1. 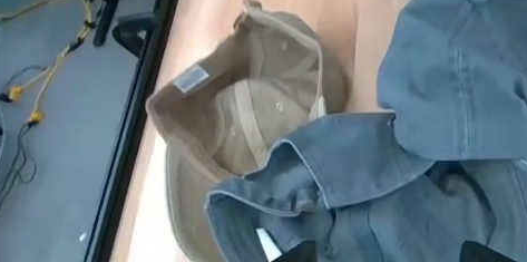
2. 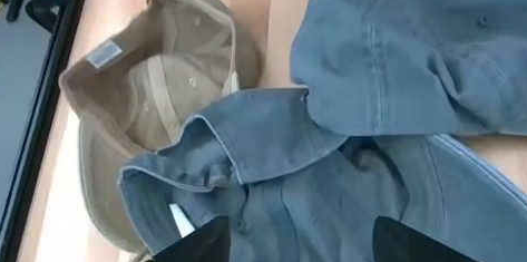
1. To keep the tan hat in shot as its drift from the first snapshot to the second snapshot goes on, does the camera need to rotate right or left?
Left
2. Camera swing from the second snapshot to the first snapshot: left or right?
Left
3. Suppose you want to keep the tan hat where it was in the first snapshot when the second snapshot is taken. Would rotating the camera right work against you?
Yes
